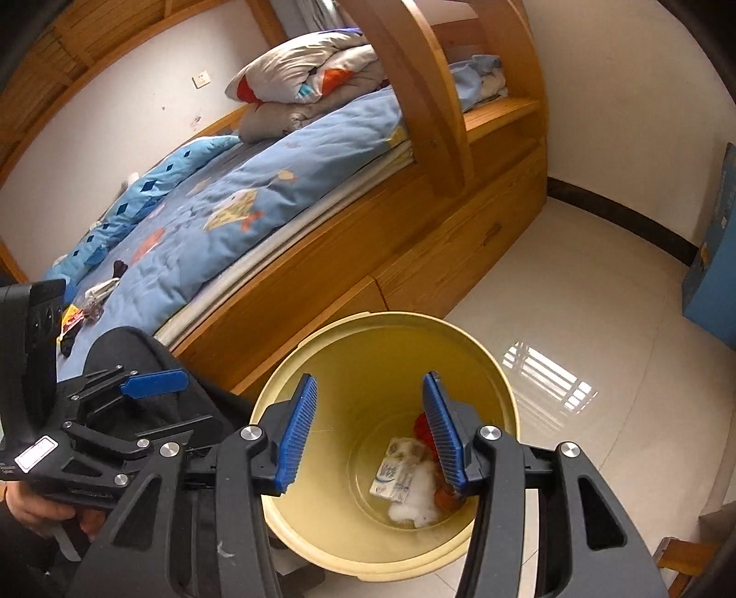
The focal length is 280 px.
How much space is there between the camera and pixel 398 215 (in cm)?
42.3

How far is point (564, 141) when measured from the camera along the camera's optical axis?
592mm

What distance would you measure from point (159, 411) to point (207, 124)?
1.592m

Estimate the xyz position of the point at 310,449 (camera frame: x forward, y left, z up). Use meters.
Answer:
(0.370, 0.082, -0.204)

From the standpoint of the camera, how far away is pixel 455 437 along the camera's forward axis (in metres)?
0.078

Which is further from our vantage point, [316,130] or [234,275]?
[316,130]

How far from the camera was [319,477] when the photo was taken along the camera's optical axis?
364mm

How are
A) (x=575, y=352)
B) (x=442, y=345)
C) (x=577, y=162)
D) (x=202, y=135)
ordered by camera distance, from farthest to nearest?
(x=202, y=135), (x=577, y=162), (x=575, y=352), (x=442, y=345)

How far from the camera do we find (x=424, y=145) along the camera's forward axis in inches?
14.58

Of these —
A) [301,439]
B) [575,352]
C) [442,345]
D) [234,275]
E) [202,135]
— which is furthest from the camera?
[202,135]

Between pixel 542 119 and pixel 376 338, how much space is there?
613 millimetres

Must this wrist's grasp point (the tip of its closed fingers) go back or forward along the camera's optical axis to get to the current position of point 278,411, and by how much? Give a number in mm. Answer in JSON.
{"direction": "back", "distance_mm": 35}

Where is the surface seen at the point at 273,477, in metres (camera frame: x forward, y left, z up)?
(0.064, 0.025, -0.046)

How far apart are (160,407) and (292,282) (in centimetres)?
22.9

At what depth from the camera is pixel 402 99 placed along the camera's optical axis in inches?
12.78

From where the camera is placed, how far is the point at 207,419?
0.123 m

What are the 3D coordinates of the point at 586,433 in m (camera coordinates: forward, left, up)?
(0.363, -0.403, -0.229)

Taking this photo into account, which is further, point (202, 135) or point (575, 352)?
point (202, 135)

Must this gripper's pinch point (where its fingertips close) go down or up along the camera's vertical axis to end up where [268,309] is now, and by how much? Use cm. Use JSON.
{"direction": "up", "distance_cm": 3.6}

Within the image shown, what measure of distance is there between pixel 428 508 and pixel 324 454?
0.636 feet

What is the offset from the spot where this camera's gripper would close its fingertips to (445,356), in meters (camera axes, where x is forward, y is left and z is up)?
(0.182, -0.089, -0.017)

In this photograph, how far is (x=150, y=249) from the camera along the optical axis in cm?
47.6

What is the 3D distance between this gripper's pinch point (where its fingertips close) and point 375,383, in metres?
0.305

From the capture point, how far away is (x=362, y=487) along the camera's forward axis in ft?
1.399

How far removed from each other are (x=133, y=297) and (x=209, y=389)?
0.223 metres

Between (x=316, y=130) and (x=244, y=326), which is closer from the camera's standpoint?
(x=244, y=326)

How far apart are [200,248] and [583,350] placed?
0.716 meters
